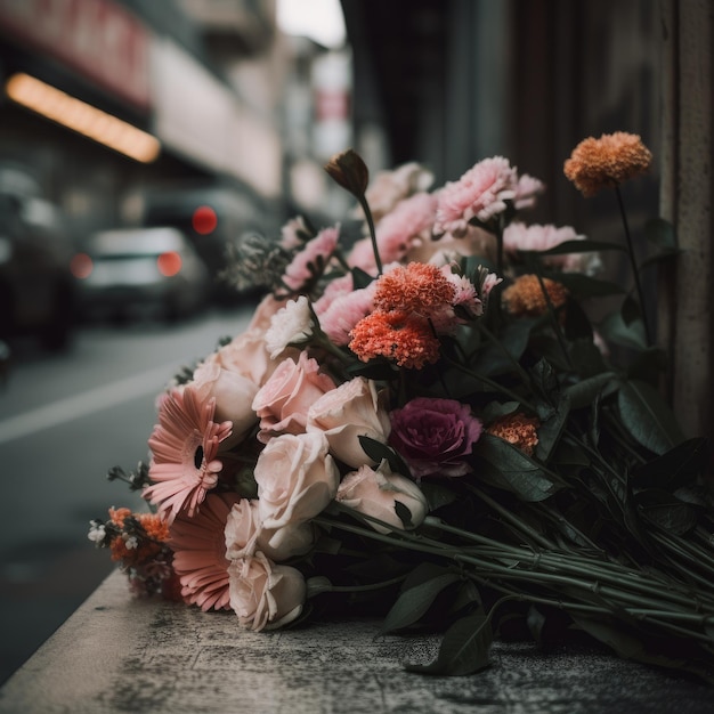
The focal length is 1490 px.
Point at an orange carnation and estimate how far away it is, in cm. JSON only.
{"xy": [395, 339], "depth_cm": 96.9}
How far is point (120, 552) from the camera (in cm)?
105.3
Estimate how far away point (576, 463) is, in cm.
100.8
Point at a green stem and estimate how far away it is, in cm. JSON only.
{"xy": [633, 265], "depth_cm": 111.6}
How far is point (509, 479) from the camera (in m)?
0.985
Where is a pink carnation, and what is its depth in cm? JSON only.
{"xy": [546, 242], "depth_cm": 116.9}
